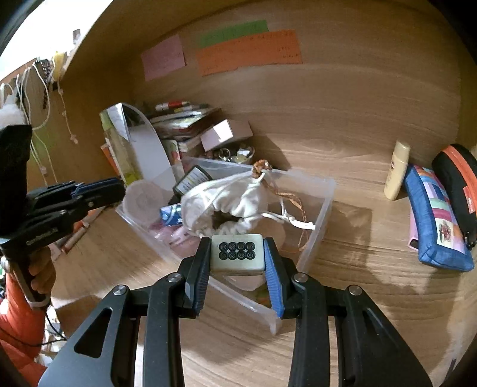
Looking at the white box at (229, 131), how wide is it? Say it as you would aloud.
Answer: Four centimetres.
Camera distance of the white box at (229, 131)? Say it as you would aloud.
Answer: Twenty-nine centimetres.
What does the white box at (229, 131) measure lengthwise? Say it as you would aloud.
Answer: Nine centimetres.
